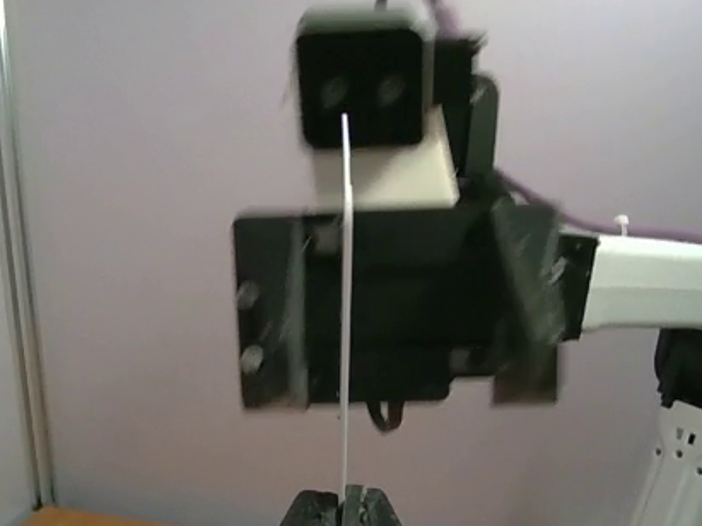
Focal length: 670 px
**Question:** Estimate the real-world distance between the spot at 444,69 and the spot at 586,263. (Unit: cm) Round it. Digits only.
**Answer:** 17

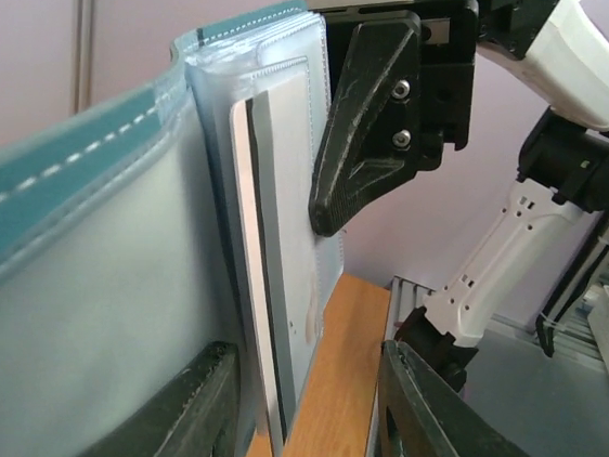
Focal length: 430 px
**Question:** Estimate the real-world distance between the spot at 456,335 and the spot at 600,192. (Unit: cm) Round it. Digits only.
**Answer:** 20

